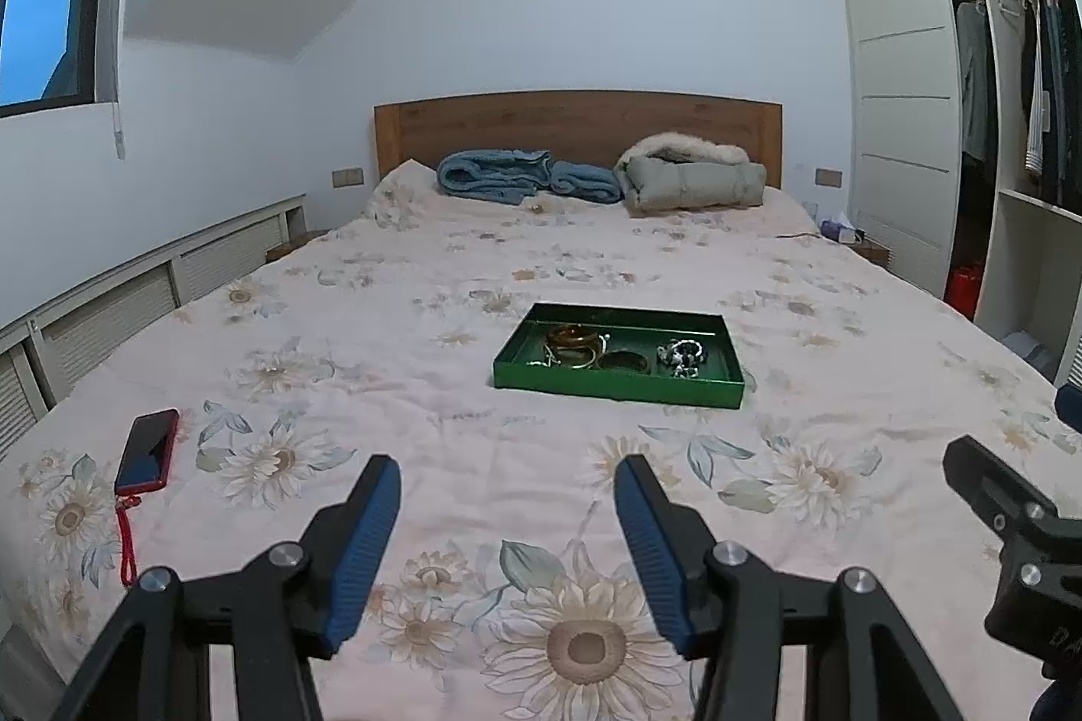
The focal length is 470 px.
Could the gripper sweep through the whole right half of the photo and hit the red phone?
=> no
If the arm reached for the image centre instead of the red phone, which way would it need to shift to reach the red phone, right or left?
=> left
